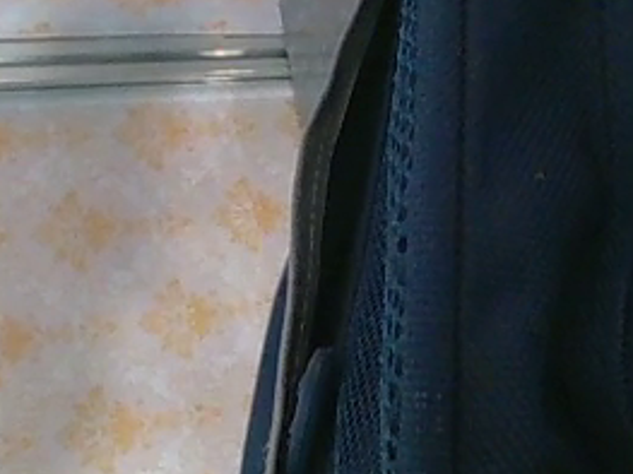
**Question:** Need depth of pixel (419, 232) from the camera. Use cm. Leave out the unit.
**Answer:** 8.6

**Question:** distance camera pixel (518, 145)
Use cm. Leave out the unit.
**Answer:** 9.3

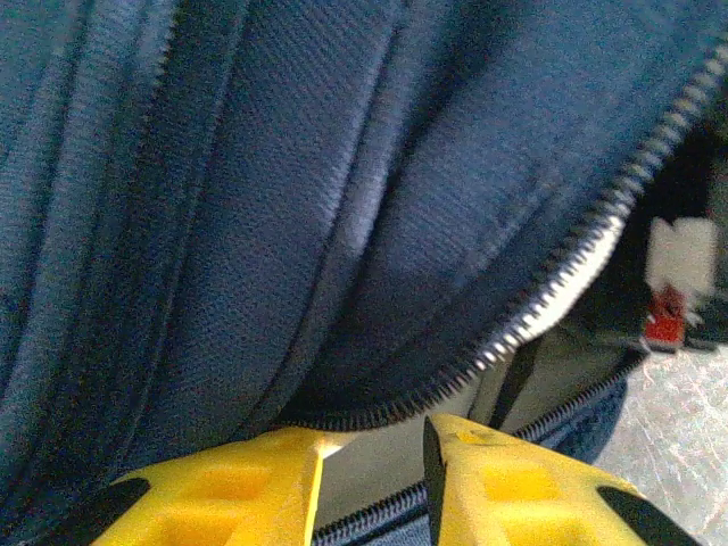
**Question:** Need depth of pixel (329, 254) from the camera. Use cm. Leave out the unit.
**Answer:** 6.3

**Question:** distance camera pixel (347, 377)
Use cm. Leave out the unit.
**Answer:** 7.2

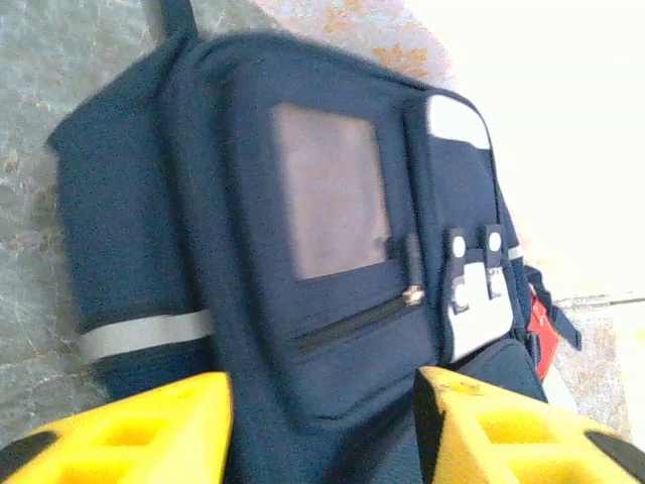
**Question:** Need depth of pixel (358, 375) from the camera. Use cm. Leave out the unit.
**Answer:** 19.4

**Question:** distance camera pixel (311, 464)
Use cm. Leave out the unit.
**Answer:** 16.7

